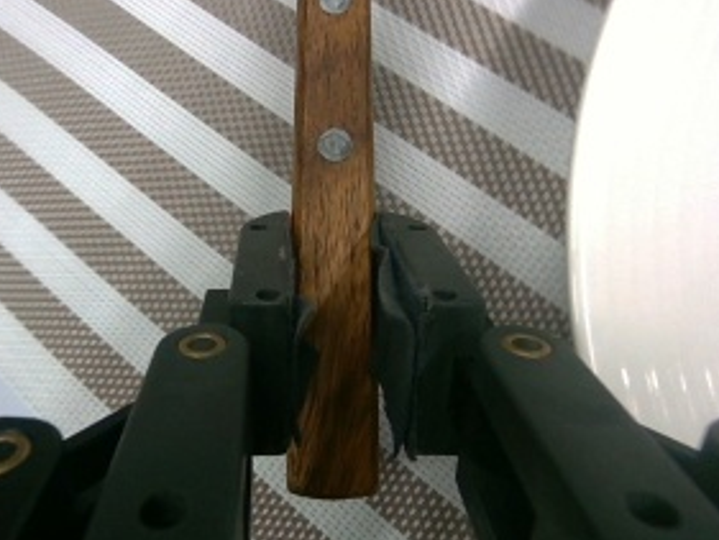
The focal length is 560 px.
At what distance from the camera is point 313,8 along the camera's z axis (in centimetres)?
10.8

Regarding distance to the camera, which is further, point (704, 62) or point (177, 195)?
point (177, 195)

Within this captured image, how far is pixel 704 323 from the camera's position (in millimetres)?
90

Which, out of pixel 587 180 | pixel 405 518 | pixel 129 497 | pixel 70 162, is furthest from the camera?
pixel 70 162

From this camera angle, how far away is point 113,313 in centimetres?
13.0

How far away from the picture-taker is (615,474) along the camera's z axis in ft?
0.186

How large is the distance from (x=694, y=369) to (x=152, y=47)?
0.446 feet

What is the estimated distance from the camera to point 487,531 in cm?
7.6

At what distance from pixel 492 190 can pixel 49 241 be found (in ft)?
0.357

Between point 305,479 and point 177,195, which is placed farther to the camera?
point 177,195

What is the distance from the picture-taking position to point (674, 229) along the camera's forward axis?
90 mm

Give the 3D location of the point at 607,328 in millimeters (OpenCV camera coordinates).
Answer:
(36, 9, 85)

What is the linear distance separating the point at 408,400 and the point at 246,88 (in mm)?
88

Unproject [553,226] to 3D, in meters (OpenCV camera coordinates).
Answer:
(0.040, -0.009, 0.122)

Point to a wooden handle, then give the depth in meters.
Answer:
(336, 170), 0.103 meters

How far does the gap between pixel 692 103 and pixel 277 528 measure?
0.111 m

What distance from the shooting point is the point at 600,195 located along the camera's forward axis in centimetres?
8.7

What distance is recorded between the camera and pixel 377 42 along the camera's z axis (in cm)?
13.2
